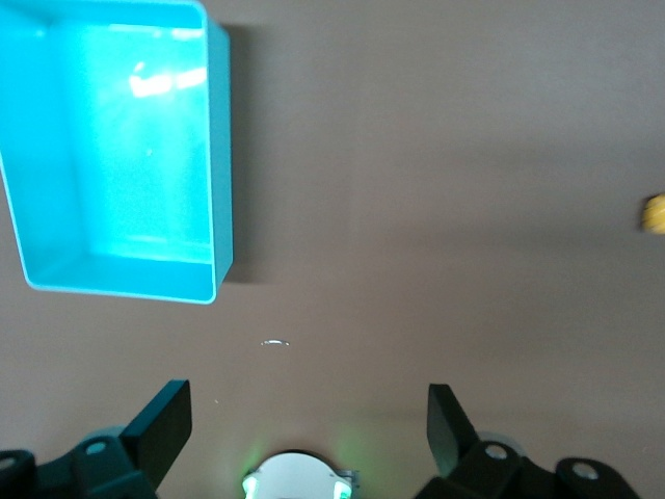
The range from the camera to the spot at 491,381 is 61.7 cm.
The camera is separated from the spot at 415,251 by 55.4 cm.
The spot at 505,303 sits 57.2 cm from the camera.
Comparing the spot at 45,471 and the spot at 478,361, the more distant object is the spot at 478,361.
